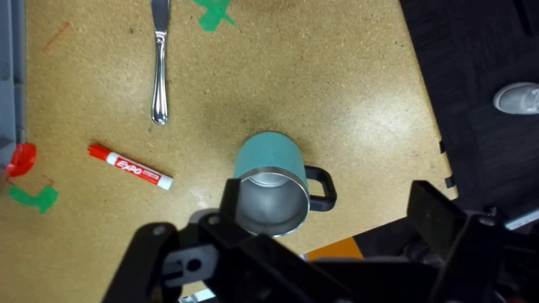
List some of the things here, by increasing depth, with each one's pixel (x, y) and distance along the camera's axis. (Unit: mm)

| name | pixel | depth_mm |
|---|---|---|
| silver butter knife | [160, 59] | 384 |
| teal metal mug | [274, 200] | 429 |
| red Expo marker | [99, 151] | 441 |
| green tape | [48, 195] | 500 |
| gray shoe | [518, 98] | 1134 |

